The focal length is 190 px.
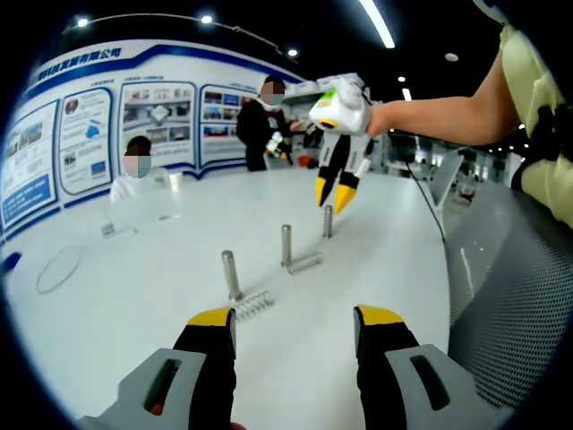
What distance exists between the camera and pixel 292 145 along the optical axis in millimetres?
2648

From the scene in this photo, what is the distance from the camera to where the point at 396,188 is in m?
0.839

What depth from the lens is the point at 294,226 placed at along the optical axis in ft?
1.271

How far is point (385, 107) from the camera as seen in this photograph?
24.8 centimetres

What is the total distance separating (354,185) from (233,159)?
243.5 centimetres

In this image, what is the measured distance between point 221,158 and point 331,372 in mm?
2535

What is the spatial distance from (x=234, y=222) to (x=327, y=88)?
2.427 metres

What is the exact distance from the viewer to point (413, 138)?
11.744ft

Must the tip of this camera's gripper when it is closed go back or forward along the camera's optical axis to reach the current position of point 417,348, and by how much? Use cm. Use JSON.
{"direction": "back", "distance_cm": 6.4}

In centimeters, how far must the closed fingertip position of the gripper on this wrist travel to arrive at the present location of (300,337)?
5.5

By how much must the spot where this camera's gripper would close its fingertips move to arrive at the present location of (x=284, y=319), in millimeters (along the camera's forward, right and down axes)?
(51, -10, 38)

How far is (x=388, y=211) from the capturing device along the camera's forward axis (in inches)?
19.02

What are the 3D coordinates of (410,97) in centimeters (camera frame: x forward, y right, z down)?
(311.2, 281.5, -289.0)

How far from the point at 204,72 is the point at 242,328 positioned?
8.659 feet

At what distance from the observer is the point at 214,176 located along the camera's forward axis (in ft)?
7.457

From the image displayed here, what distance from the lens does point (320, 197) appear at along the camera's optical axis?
310 mm

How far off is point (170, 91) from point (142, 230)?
6.811ft

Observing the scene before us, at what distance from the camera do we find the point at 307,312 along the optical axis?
6.92 inches

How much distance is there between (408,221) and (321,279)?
32.8 centimetres

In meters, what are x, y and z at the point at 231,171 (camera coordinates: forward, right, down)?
(2.436, -0.811, -0.656)

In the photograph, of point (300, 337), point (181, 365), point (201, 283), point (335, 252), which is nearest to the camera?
point (181, 365)

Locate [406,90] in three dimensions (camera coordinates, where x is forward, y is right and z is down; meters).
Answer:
(3.104, 2.767, -3.100)

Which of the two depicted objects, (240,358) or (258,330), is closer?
(240,358)

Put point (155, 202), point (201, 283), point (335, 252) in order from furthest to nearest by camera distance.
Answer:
point (155, 202)
point (335, 252)
point (201, 283)

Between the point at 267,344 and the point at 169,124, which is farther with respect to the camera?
the point at 169,124

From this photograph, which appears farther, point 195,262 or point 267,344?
point 195,262

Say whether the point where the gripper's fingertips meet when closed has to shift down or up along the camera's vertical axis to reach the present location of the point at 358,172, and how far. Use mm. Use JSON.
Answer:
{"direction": "up", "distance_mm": 128}
